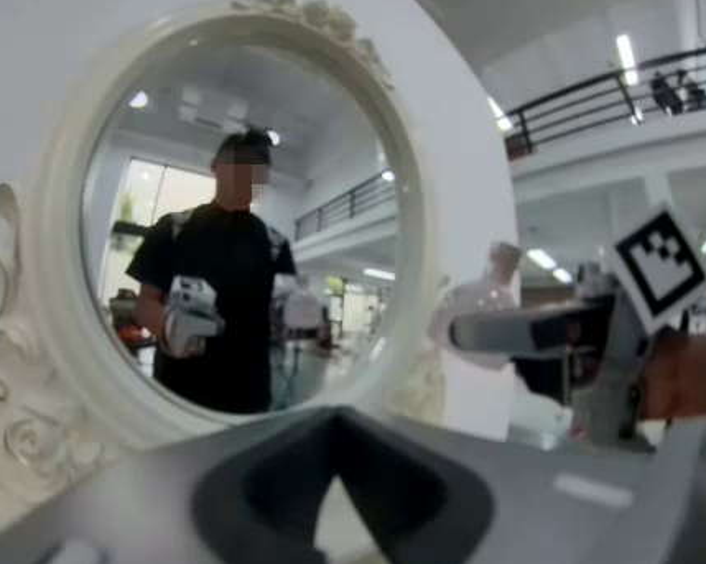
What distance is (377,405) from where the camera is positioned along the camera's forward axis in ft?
1.065

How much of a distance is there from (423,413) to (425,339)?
134mm

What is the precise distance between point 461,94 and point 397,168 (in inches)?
21.17

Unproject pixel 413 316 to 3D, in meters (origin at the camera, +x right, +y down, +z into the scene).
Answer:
(0.096, 0.054, 0.385)

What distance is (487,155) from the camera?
28.77 inches

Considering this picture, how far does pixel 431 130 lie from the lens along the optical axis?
0.491m

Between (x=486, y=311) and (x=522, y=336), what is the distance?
31mm

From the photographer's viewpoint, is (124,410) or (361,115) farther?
(361,115)

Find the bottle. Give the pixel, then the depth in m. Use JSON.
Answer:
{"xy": [483, 295], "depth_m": 0.193}

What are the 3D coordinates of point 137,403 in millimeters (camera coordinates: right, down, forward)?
(-184, 107, 156)

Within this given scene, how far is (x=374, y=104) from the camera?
39.5cm

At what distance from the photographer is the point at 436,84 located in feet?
1.806

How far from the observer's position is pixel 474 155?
2.115 ft

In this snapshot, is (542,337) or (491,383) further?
(491,383)

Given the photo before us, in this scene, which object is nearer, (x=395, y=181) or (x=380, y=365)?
(x=380, y=365)

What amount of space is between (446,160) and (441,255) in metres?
0.236

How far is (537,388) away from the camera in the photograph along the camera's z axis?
0.190 m

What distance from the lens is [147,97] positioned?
190mm
